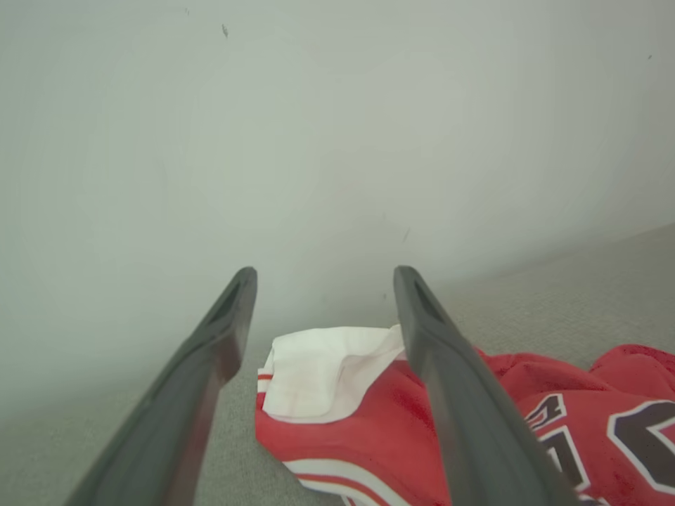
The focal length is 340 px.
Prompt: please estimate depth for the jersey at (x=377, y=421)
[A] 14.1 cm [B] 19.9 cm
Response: B

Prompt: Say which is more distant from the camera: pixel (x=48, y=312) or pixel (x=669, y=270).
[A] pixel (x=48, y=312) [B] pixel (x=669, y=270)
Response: B

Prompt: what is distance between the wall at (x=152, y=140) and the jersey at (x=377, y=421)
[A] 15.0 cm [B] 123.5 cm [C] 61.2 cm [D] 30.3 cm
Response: D

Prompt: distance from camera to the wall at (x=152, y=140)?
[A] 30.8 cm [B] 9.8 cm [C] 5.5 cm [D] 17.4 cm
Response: A

